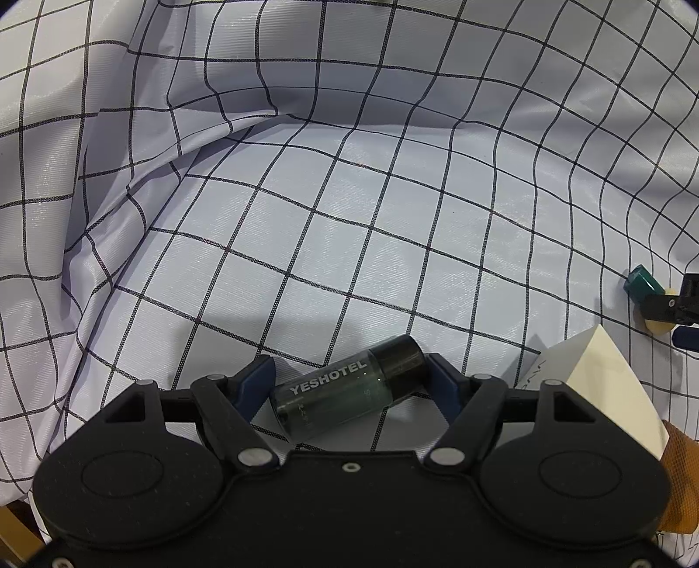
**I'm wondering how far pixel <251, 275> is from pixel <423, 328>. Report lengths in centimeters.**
9.4 centimeters

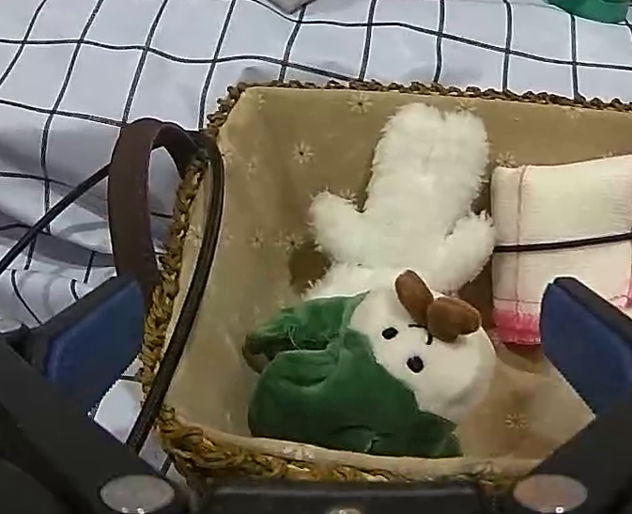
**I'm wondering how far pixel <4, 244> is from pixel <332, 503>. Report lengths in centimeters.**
30.3 centimeters

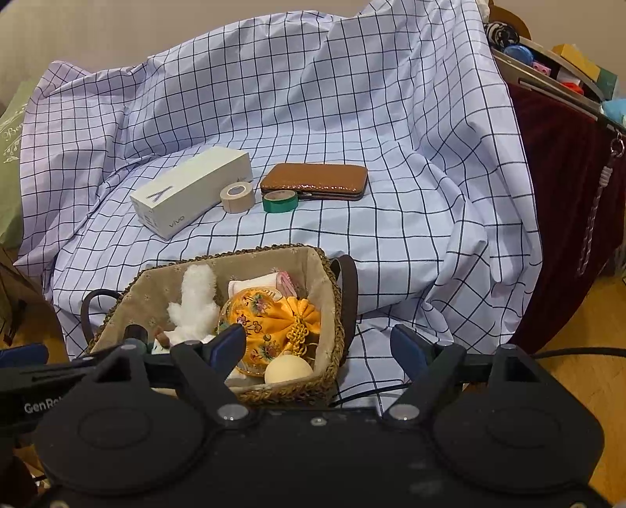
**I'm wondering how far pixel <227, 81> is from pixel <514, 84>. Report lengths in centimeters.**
54.5 centimeters

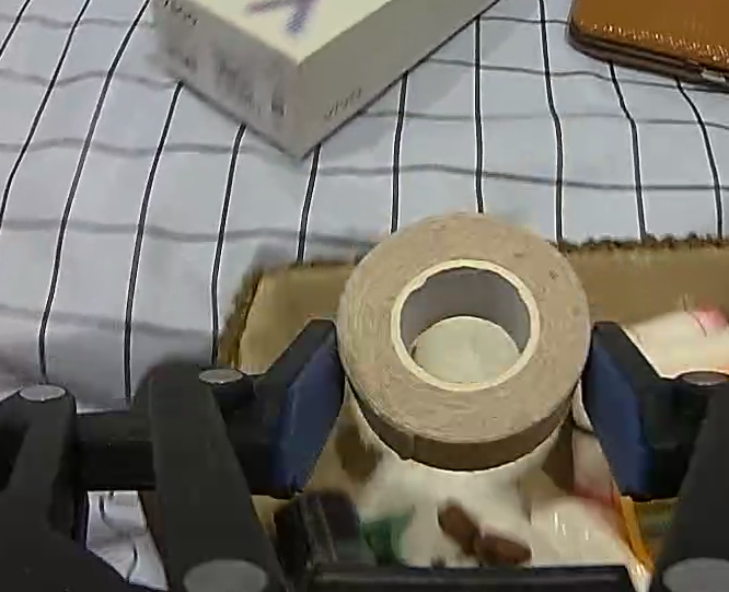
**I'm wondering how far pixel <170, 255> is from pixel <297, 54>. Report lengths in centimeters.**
9.3 centimeters

